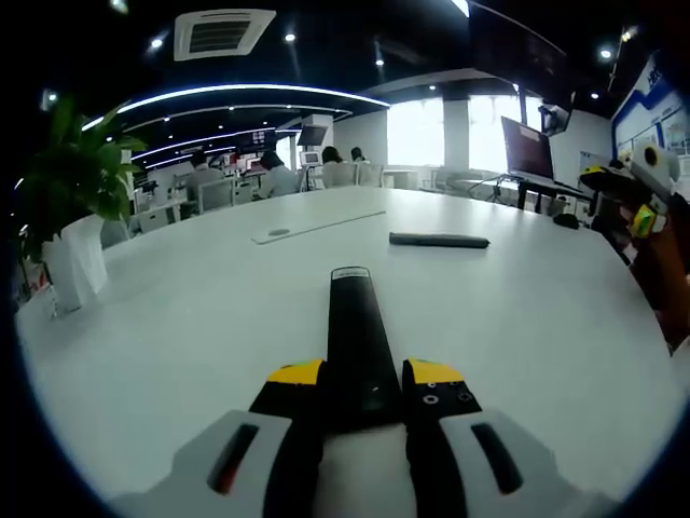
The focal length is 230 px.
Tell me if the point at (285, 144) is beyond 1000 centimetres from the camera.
No
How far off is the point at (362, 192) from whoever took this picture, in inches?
Approx. 34.0 inches
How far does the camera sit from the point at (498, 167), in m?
Approx. 3.399 metres
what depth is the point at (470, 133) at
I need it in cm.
Approx. 359.1 centimetres
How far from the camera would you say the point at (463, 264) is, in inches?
Approx. 9.9 inches
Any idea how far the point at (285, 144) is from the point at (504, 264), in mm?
Approx. 6401 millimetres
